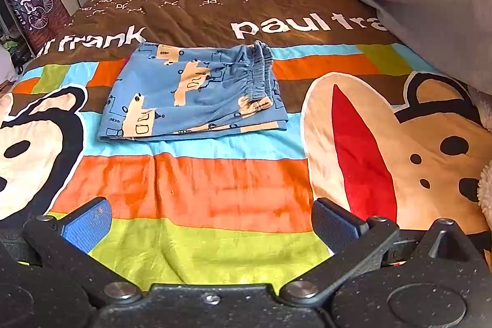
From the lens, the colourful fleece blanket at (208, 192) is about 0.314 meters away.
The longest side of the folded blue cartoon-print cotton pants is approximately 0.224 meters.
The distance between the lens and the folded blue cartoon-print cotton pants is 0.399 meters.
